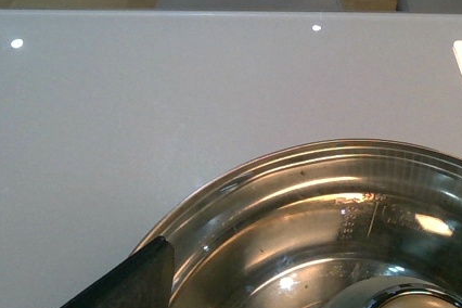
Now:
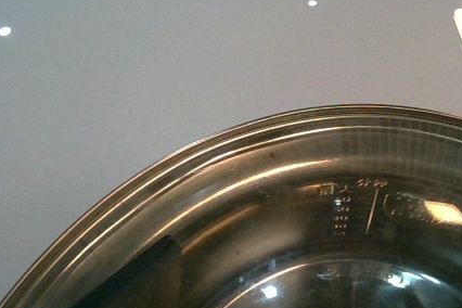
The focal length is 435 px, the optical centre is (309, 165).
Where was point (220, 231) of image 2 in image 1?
[264, 226]
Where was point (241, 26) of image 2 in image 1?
[263, 61]
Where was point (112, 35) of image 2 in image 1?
[151, 63]
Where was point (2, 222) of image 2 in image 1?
[60, 220]
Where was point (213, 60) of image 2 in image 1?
[239, 89]
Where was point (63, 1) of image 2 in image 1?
[108, 32]
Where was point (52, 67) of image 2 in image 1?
[100, 89]
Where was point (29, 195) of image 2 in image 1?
[82, 198]
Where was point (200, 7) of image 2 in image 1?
[227, 42]
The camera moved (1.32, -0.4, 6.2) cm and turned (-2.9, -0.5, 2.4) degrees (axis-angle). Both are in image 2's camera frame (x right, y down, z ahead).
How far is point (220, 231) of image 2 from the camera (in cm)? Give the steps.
In image 1: (264, 226)
Lens distortion: small
Without the rotation = (264, 226) rotated by (2.9, 0.5, -2.4) degrees = (270, 205)
Shift in x = 270 - 220 = 50 px
Pixels from centre = 270 - 309 = -39 px
Depth = (focal length * move right - pixels from centre * move ahead) / shift = (435 * 1.32 - (-39) * 6.2) / 50 = (574.2 - (-241.8)) / 50 = 816 / 50 = 16.3 cm
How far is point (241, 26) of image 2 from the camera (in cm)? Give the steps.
In image 1: (263, 61)
Lens distortion: small
Without the rotation = (263, 61) rotated by (2.9, 0.5, -2.4) degrees = (261, 40)
Shift in x = 261 - 241 = 20 px
Pixels from centre = 261 - 309 = -48 px
Depth = (focal length * move right - pixels from centre * move ahead) / shift = (435 * 1.32 - (-48) * 6.2) / 20 = (574.2 - (-297.6)) / 20 = 871.8 / 20 = 43.6 cm
